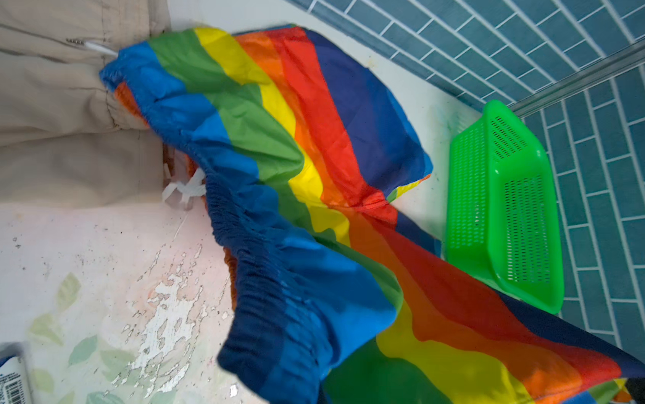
Q1. From this vantage point, how far off is the spot at pixel (21, 295)? Report lengths in metres.
A1. About 0.194 meters from the camera.

Q2. The spot at pixel (242, 104) is how far from the camera? Report lengths in metres.
A2. The camera is 0.280 meters from the spot at pixel (242, 104).

Q3. Going by depth from the camera, is the spot at pixel (148, 245) the nearer one relative to the spot at pixel (448, 61)? True or false?
A3. true

Q4. I'd like the distance from the camera to the spot at pixel (516, 168). Report lengths in metres.
A4. 0.714 meters from the camera.

Q5. Which is further off, the spot at pixel (419, 232) or the spot at pixel (594, 115)?
A5. Looks like the spot at pixel (594, 115).

Q6. Find the distance between the spot at pixel (242, 104) and the spot at pixel (419, 232). Report lengths in metres.
A6. About 0.382 meters, straight-line.

